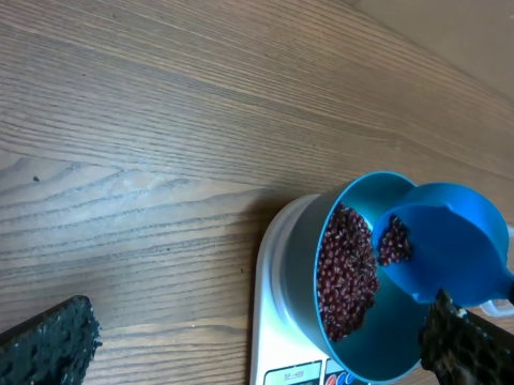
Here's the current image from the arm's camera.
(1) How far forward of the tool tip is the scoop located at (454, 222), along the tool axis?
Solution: ~12.3 cm
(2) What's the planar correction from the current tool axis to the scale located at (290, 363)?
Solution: 2.2 cm right, then 20.5 cm down
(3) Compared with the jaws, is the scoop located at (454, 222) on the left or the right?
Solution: right
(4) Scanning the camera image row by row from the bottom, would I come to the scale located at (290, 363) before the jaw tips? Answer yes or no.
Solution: yes
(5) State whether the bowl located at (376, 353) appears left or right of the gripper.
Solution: right
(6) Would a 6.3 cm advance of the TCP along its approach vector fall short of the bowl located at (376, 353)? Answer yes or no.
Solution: yes
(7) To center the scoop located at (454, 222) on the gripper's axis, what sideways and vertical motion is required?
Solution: 12.3 cm right, then 4.4 cm down
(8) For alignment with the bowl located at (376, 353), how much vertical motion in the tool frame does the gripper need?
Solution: 18.9 cm down
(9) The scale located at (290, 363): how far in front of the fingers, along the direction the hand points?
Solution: ~14.4 cm
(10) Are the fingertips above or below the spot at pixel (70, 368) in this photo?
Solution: above
